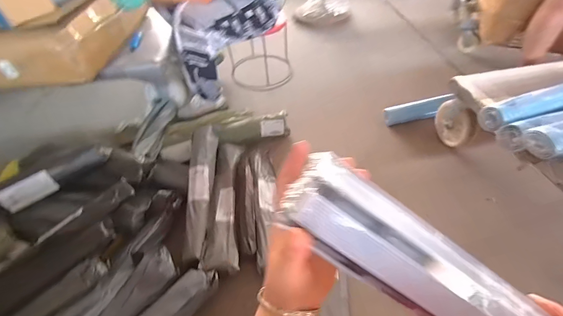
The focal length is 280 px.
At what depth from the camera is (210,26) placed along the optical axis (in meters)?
1.148

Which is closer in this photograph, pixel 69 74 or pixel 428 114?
pixel 69 74

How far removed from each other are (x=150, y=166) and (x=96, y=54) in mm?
555

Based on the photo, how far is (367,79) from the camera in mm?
1946

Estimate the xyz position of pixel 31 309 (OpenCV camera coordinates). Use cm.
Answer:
(-69.1, 41.9, 77.4)

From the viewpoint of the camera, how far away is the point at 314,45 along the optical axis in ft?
6.793

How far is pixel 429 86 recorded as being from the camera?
172.5 centimetres

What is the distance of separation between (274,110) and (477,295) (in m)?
1.620

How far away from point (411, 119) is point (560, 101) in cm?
54.2

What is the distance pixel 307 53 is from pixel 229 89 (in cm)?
74.5

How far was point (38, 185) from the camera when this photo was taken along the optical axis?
0.840 meters

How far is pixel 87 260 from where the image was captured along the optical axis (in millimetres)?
739

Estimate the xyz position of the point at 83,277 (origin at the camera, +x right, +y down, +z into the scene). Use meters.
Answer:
(-0.514, 0.311, 0.728)

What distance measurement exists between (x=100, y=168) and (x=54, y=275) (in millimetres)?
357

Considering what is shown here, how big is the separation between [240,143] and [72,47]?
2.269 ft

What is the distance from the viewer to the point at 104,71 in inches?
47.07

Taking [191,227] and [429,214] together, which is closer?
[191,227]

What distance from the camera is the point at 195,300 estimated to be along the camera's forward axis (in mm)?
743

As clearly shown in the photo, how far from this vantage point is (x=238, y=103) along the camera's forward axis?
168.9cm

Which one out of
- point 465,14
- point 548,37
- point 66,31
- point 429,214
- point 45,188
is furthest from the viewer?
point 465,14

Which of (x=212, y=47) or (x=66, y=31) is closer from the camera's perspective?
(x=66, y=31)

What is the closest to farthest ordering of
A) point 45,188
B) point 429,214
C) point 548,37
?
point 45,188, point 429,214, point 548,37

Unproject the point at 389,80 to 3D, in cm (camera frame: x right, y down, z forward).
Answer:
(72.6, -52.0, 188.5)
